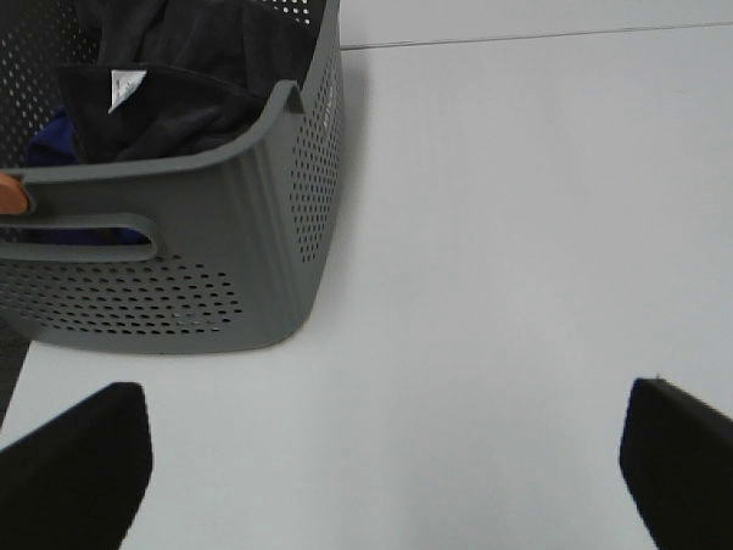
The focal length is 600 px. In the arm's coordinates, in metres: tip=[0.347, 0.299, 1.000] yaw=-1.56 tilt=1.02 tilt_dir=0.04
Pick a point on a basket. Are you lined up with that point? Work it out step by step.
Basket: pixel (219, 243)
Going straight down, the gripper lands: below the image
Offset right in the image ≈ -0.100 m
Offset up in the image ≈ 0.174 m
Image right, in the arm's axes = (cos(yaw), sin(yaw)) = (cos(-1.56), sin(-1.56)) = (0.011, -1.000)
Image up, in the arm's axes = (-sin(yaw), cos(yaw)) = (1.000, 0.011)
Move = offset right * image right + offset up * image up = -0.100 * (0.011, -1.000) + 0.174 * (1.000, 0.011) = (0.173, 0.102) m
New position = tip + move = (0.347, 0.299) + (0.173, 0.102) = (0.520, 0.401) m
Length of the move = sqrt(0.173^2 + 0.102^2) = 0.201 m
Lined up (within 0.02 m)? 0.201 >= 0.02, so no
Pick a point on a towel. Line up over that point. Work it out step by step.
Towel: pixel (183, 74)
Going straight down, the gripper lands: below the image
Offset right in the image ≈ -0.155 m
Offset up in the image ≈ 0.342 m
Image right, in the arm's axes = (cos(yaw), sin(yaw)) = (cos(-1.56), sin(-1.56)) = (0.011, -1.000)
Image up, in the arm's axes = (-sin(yaw), cos(yaw)) = (1.000, 0.011)
Move = offset right * image right + offset up * image up = -0.155 * (0.011, -1.000) + 0.342 * (1.000, 0.011) = (0.340, 0.159) m
New position = tip + move = (0.347, 0.299) + (0.340, 0.159) = (0.687, 0.458) m
Length of the move = sqrt(0.340^2 + 0.159^2) = 0.375 m
Lined up to begin with (within 0.02 m)? 0.375 >= 0.02, so no
